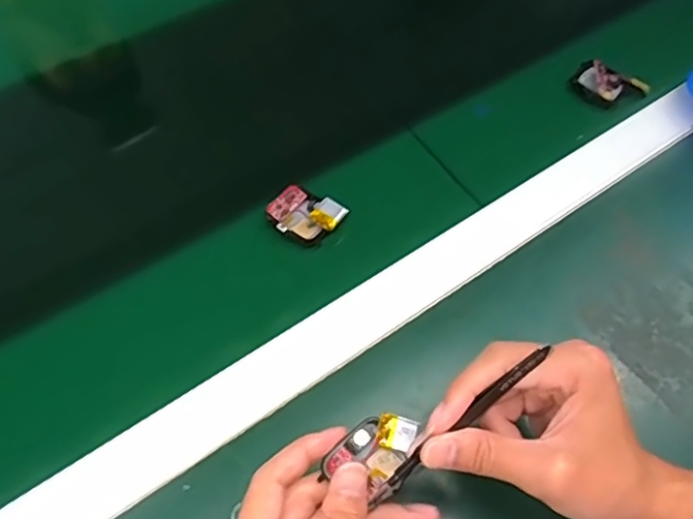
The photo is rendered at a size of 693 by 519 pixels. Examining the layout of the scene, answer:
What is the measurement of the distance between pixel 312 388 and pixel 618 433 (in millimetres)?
186

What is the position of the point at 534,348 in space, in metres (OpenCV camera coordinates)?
(0.090, 0.043, 0.292)

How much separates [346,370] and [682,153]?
0.344 metres

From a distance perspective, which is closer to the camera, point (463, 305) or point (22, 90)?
point (463, 305)

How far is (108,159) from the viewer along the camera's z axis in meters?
1.298

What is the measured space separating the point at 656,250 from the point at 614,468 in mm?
229

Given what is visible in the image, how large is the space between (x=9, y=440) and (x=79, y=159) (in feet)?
3.362

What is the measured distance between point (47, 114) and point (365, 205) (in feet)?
3.162

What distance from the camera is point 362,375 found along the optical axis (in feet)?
1.309

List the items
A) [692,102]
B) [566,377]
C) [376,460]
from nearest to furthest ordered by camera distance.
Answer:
[566,377]
[376,460]
[692,102]

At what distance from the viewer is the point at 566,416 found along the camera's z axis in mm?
294

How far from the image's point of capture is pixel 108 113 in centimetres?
124.6

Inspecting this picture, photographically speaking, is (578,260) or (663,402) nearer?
(663,402)

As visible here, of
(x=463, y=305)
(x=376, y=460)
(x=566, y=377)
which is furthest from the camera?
(x=463, y=305)

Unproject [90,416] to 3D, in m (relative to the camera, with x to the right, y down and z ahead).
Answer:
(-0.151, 0.095, 0.382)

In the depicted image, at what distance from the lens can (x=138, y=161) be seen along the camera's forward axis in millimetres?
1315

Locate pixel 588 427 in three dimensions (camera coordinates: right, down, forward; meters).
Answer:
(0.117, 0.081, 0.287)

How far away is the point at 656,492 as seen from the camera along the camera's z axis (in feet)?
0.949

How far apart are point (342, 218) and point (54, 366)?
20.6 centimetres

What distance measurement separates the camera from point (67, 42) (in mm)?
1083

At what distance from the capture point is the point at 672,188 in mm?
496

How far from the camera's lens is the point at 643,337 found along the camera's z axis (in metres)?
0.419

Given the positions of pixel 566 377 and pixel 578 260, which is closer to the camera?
pixel 566 377
